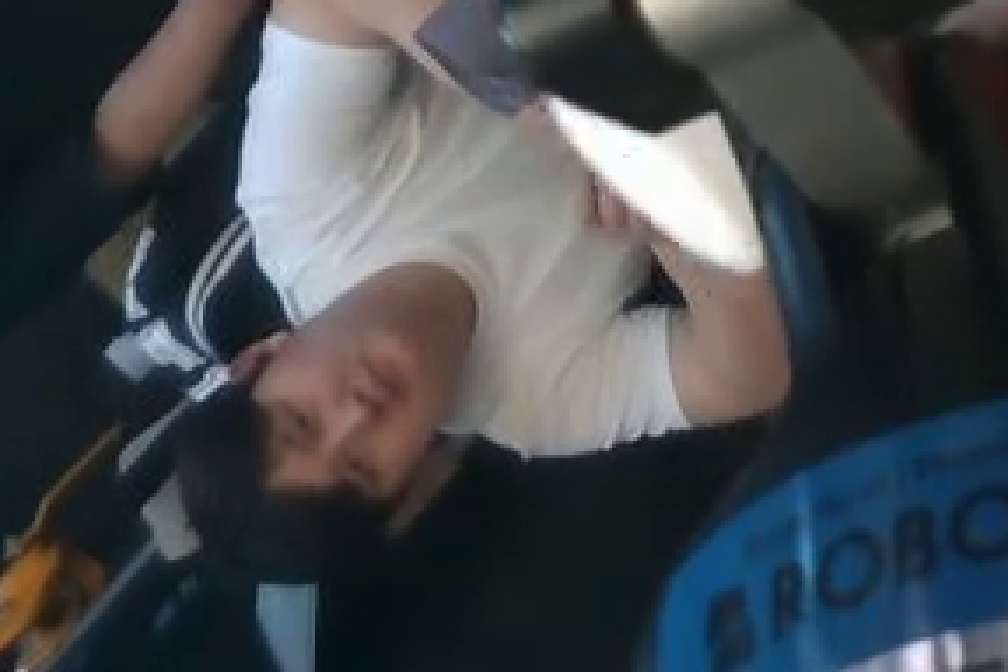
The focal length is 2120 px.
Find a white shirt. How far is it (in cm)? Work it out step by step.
Location: (376, 173)
Endpoints: (243, 147), (668, 369)
Apparent size = √((668 - 243)² + (369 - 147)²) = 479 px
Real size ≈ 43.8 cm
Depth = focal length × real size / apparent size = 2120 × 43.8 / 479 = 193.9 cm
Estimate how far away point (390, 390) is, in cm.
189.5
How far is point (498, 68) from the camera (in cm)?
136.5
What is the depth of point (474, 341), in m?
1.984
